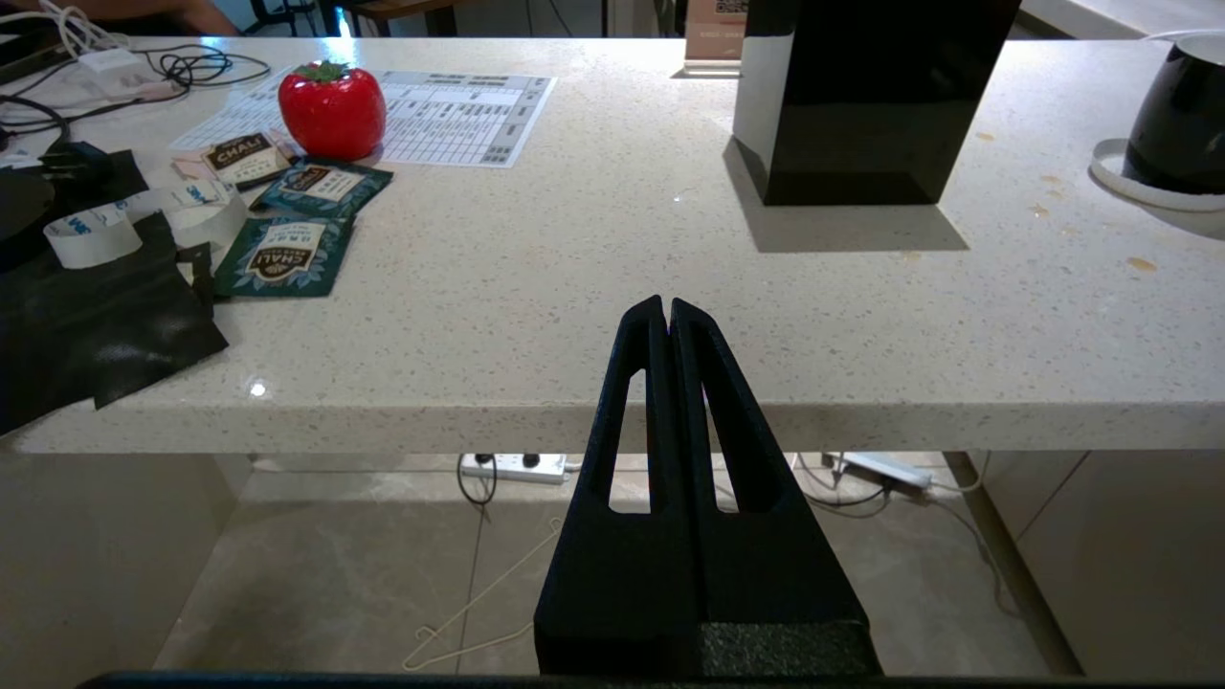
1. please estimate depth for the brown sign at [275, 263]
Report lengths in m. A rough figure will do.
0.39 m
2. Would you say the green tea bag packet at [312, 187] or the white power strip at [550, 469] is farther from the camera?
the white power strip
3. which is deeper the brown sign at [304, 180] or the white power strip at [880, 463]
the white power strip
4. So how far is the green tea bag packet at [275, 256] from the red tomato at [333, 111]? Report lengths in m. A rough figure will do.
0.15 m
